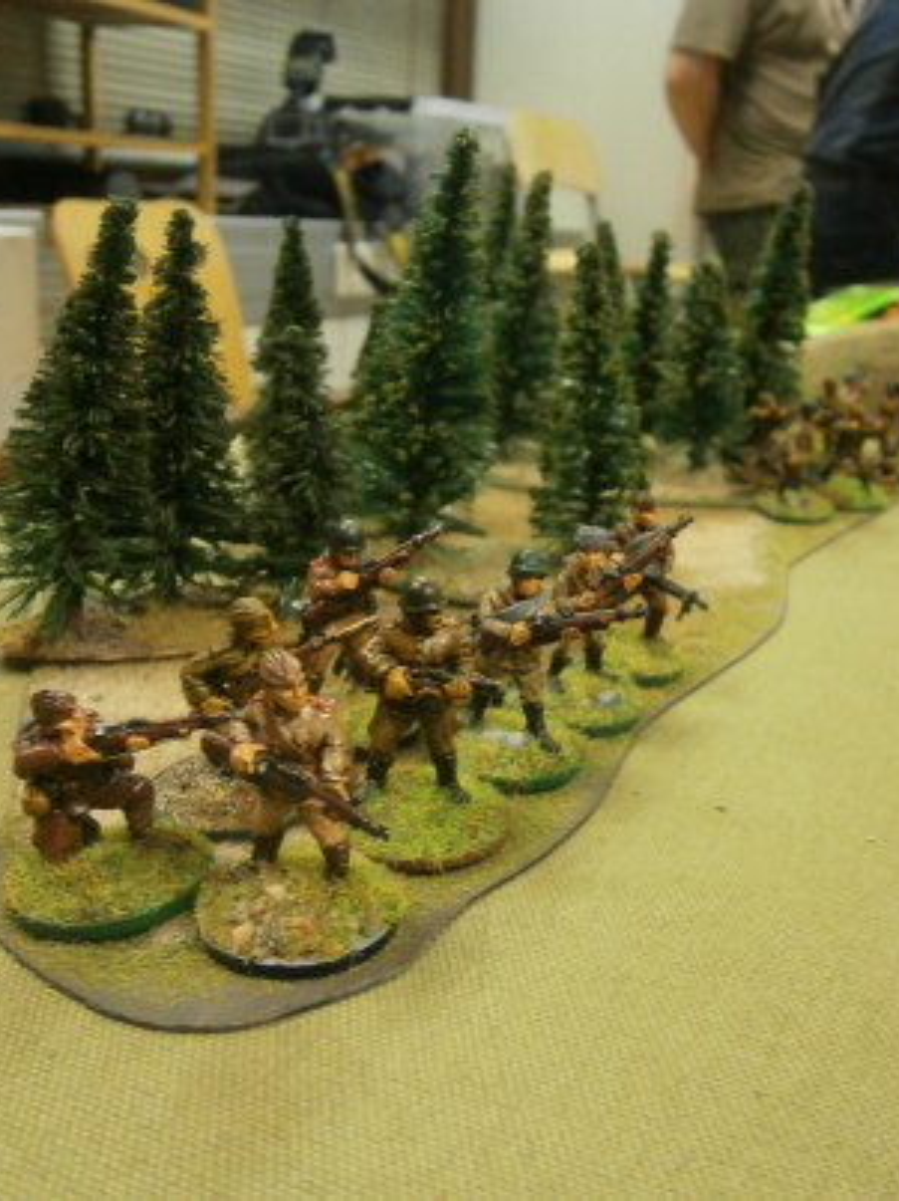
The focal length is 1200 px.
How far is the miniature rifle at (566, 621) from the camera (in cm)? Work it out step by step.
Endpoints: (475, 630), (642, 611)
True span ≈ 2.8 cm
Span in pixels = √((642 - 475)² + (630 - 611)²) = 168 px
Depth = focal length × true span / span in pixels = 1200 × 2.8 / 168 = 20.0 cm
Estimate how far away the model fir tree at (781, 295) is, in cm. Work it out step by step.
Endpoints: (805, 181), (774, 400)
True span ≈ 7.7 cm
Span in pixels = √((805 - 774)² + (400 - 181)²) = 221 px
Depth = focal length × true span / span in pixels = 1200 × 7.7 / 221 = 41.8 cm
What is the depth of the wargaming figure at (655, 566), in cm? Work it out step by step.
Endpoints: (635, 495), (659, 636)
True span ≈ 2.8 cm
Span in pixels = √((659 - 635)² + (636 - 495)²) = 143 px
Depth = focal length × true span / span in pixels = 1200 × 2.8 / 143 = 23.5 cm
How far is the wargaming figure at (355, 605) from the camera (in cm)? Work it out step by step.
Endpoints: (432, 524), (316, 692)
True span ≈ 3.5 cm
Span in pixels = √((432 - 316)² + (692 - 524)²) = 204 px
Depth = focal length × true span / span in pixels = 1200 × 3.5 / 204 = 20.6 cm
